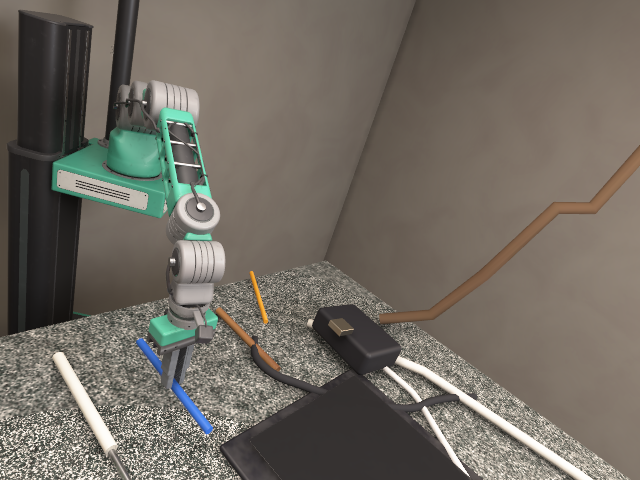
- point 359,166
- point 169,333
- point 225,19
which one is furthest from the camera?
point 359,166

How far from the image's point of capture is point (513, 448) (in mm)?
1051

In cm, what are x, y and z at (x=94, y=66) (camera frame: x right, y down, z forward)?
(-78.0, -60.0, 143.5)

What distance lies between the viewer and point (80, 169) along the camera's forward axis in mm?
1081

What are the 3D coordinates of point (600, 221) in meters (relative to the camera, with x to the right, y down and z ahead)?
(1.343, -0.089, 1.987)

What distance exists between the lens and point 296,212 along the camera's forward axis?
2642 millimetres

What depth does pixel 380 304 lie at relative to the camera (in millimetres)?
1497

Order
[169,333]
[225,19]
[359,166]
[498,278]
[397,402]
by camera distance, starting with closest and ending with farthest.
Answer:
[169,333] → [397,402] → [225,19] → [498,278] → [359,166]

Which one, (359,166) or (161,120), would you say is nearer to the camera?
(161,120)

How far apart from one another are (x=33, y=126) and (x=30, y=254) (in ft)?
1.192

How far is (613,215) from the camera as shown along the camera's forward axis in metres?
1.951

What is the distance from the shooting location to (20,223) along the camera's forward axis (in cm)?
112.7

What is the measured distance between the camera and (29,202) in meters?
1.103

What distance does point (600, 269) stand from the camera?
2.009 metres

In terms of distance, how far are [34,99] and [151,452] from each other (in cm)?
86.4

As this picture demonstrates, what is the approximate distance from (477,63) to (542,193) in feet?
2.597

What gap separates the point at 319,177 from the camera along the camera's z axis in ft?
8.639

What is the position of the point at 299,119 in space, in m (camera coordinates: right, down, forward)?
(-0.112, -0.656, 2.258)

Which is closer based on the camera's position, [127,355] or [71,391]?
[71,391]

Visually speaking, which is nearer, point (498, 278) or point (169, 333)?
point (169, 333)

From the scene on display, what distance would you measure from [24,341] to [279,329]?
599 mm

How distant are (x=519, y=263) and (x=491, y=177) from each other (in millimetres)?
493

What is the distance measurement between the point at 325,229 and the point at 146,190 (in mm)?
1939
